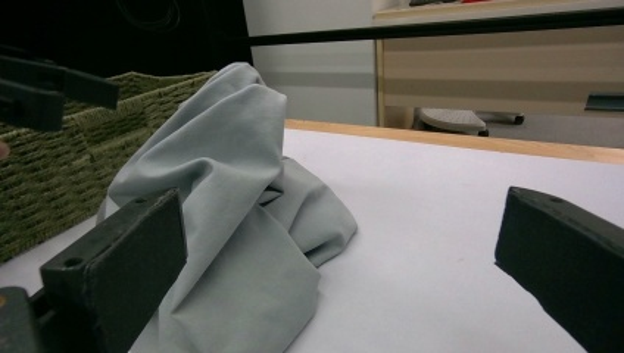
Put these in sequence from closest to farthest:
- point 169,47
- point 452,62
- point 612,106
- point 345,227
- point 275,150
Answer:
point 275,150 → point 345,227 → point 612,106 → point 452,62 → point 169,47

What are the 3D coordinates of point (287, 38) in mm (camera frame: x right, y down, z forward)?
(-101, -583, 1355)

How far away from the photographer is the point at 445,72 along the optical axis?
1410mm

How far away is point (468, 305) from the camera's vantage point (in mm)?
223

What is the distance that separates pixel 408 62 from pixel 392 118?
368mm

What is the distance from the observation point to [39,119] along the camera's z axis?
17.6 centimetres

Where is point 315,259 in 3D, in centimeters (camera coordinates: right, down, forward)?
(0.4, 7.1, 27.3)

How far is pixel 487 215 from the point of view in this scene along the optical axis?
30.6 cm

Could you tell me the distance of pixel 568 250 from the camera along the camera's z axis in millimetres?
71

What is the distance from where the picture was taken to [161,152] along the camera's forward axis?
225 mm

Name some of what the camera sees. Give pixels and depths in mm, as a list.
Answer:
- garment [221, 221]: 204 mm

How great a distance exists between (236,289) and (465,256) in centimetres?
18.5

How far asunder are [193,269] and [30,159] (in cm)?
27.7

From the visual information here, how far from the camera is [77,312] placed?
58 mm

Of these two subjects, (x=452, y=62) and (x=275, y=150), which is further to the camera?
(x=452, y=62)

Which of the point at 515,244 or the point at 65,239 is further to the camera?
the point at 65,239

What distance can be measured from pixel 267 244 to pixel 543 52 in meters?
1.41

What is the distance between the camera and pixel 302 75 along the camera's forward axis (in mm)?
1756
